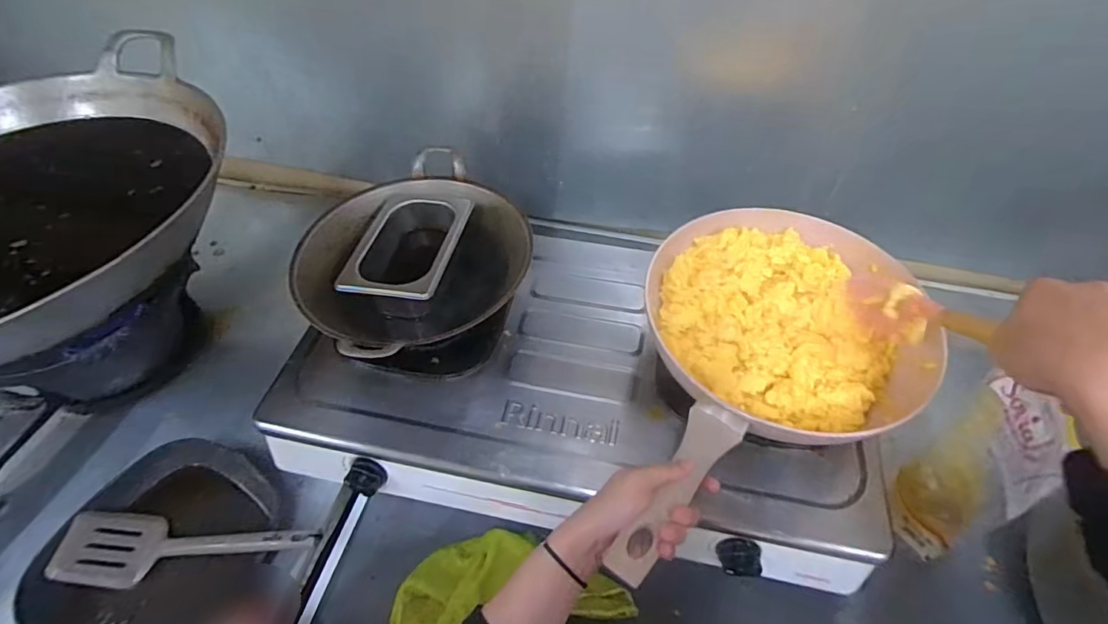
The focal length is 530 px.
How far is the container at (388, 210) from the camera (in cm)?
65.6
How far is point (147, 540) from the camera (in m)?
0.542
